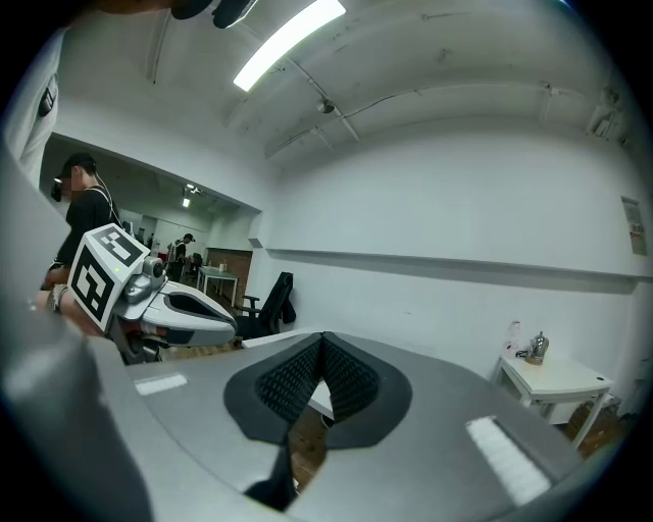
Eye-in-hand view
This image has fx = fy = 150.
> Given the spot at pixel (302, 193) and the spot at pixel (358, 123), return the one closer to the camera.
the spot at pixel (358, 123)
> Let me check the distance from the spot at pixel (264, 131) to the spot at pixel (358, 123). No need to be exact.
1.5 meters
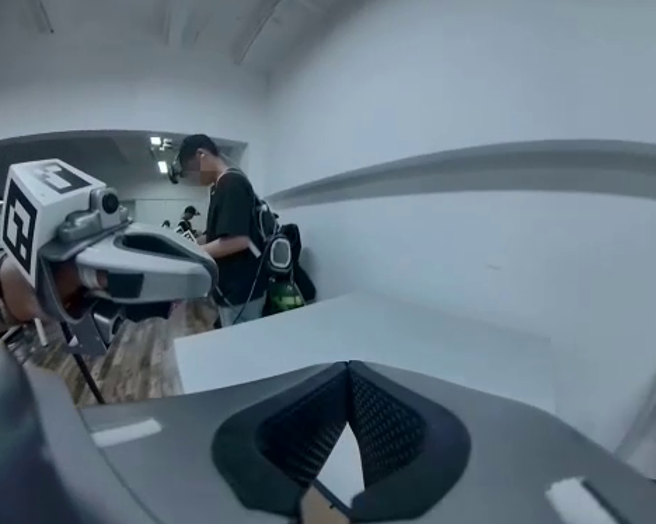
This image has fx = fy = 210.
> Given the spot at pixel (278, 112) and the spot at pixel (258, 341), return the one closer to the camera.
the spot at pixel (258, 341)
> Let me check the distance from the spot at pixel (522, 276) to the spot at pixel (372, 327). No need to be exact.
0.7 meters
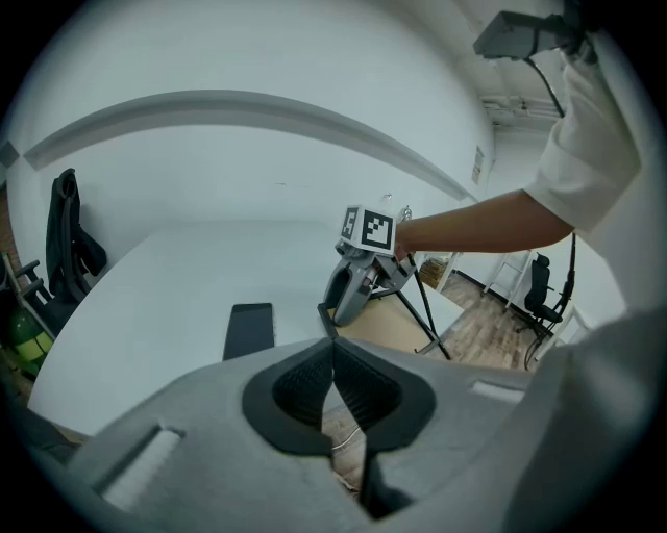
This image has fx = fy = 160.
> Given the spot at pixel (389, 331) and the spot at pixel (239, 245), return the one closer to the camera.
the spot at pixel (389, 331)
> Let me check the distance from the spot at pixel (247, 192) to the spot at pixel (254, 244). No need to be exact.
0.6 meters
